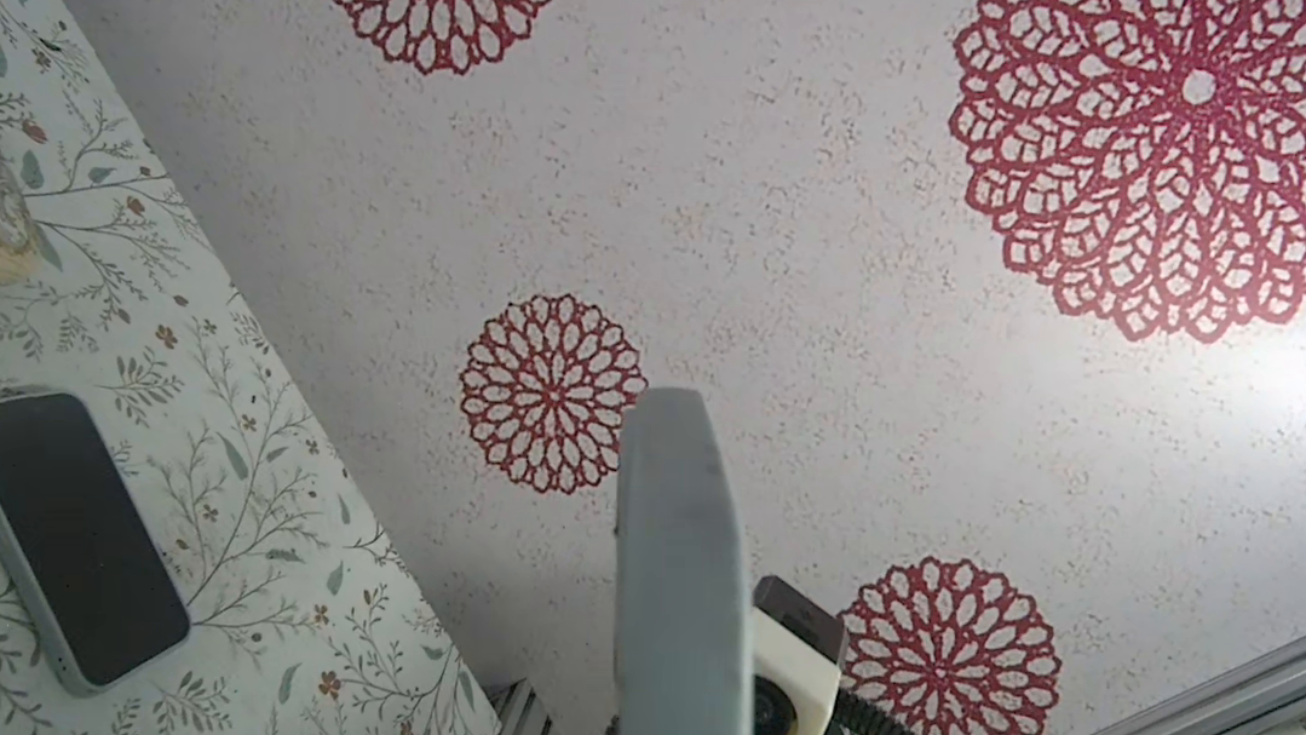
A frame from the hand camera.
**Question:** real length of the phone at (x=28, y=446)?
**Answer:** roughly 0.148 meters

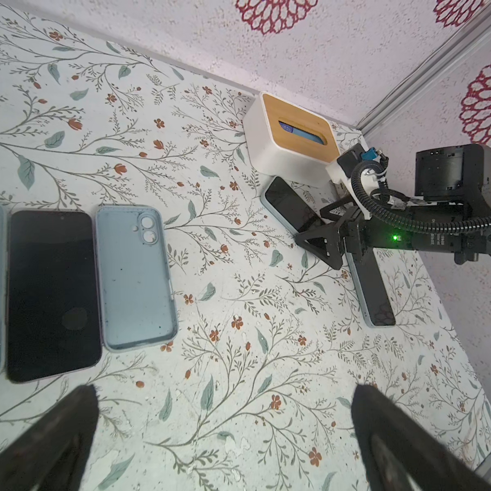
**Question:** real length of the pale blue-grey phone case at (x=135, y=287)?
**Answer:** roughly 0.149 meters

